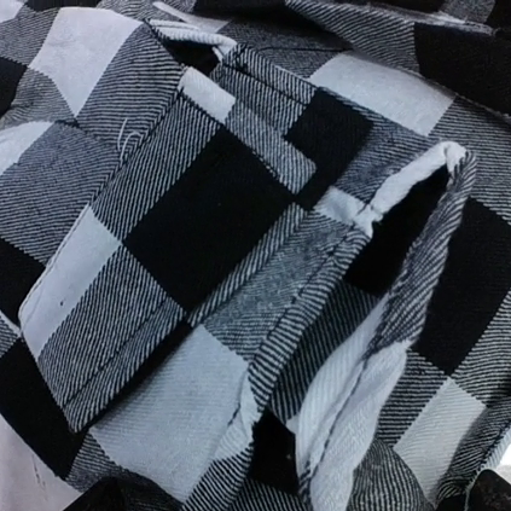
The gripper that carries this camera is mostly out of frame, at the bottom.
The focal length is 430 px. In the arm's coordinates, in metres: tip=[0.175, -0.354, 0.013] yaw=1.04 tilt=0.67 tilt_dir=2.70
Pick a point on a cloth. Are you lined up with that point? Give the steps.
Cloth: at (263, 274)
Going straight down, the gripper lands at: (296, 501)
Offset right in the image ≈ -0.006 m
Offset up in the image ≈ 0.053 m
Image right, in the arm's axes = (cos(yaw), sin(yaw)) = (cos(1.04), sin(1.04)) = (0.506, 0.862)
Image up, in the arm's axes = (-sin(yaw), cos(yaw)) = (-0.862, 0.506)
Move = offset right · image right + offset up · image up = -0.006 · (0.506, 0.862) + 0.053 · (-0.862, 0.506) = (-0.049, 0.022) m
New position = tip + move = (0.175, -0.354) + (-0.049, 0.022) = (0.126, -0.332) m
Distance to move = √((-0.049)² + 0.022²) = 0.054 m
Lined up (within 0.02 m)? 0.054 ≥ 0.02, so no
